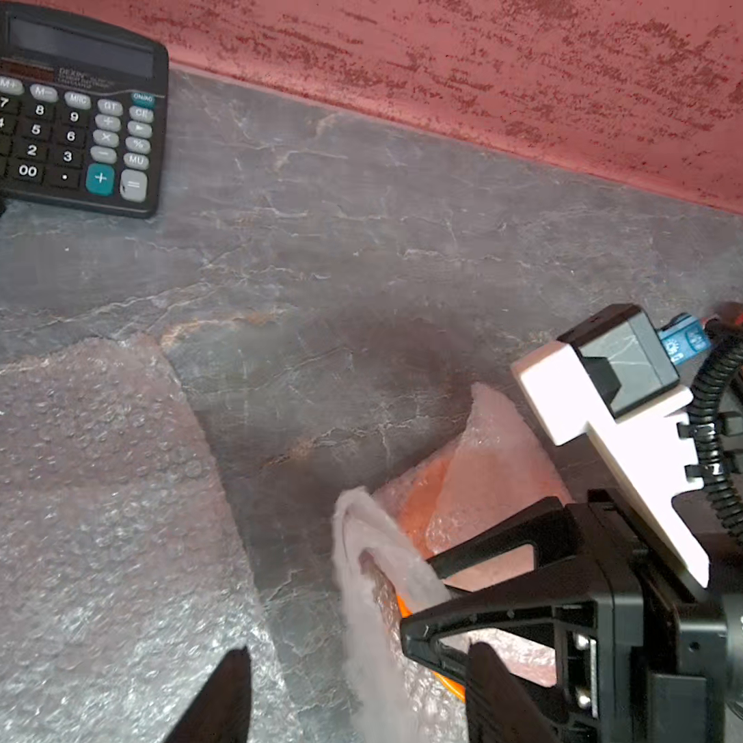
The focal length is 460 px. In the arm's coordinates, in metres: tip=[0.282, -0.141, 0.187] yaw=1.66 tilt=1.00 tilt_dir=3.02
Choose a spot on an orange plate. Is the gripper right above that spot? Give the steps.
Orange plate: at (417, 497)
Spot straight below the gripper: (257, 669)
Error right in the image ≈ 0.088 m
Error up in the image ≈ 0.088 m
Image right, in the arm's axes = (cos(yaw), sin(yaw)) = (cos(1.66), sin(1.66)) = (-0.089, 0.996)
Image up, in the arm's axes = (-sin(yaw), cos(yaw)) = (-0.996, -0.089)
Move = error right × image right + error up × image up = 0.088 × (-0.089, 0.996) + 0.088 × (-0.996, -0.089) = (-0.095, 0.080) m
Target = tip + move = (0.282, -0.141) + (-0.095, 0.080) = (0.187, -0.061) m
Length of the move = √((-0.095)² + 0.080²) = 0.124 m
Lined up (within 0.02 m)? 0.124 ≥ 0.02, so no
